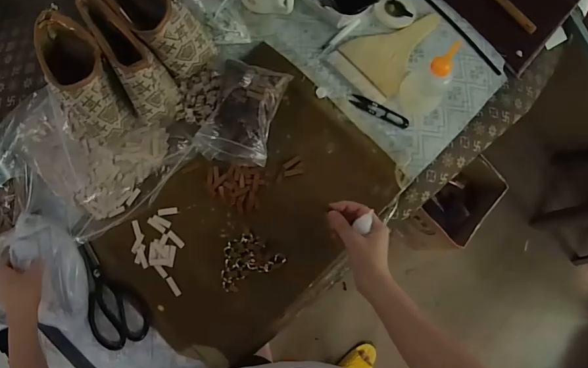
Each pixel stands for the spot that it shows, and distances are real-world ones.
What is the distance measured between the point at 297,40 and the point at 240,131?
20.8cm

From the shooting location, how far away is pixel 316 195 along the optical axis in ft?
2.03

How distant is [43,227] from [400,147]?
1.932 ft

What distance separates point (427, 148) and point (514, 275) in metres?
1.10

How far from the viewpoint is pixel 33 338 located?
0.41 metres

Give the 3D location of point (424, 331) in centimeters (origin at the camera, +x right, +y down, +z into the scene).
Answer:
(15.4, 16.7, 43.2)

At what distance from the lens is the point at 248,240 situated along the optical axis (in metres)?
0.60

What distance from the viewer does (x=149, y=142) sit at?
0.62m

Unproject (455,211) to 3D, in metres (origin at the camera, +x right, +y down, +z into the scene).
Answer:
(0.515, 0.075, 1.220)

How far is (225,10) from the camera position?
66.0cm

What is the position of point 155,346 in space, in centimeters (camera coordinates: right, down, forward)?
(-21.8, 24.8, 56.9)

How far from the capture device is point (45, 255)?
525mm

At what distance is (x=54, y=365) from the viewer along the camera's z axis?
553mm

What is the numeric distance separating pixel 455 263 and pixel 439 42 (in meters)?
0.93

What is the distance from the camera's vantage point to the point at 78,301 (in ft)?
1.76

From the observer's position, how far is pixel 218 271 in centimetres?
59.2
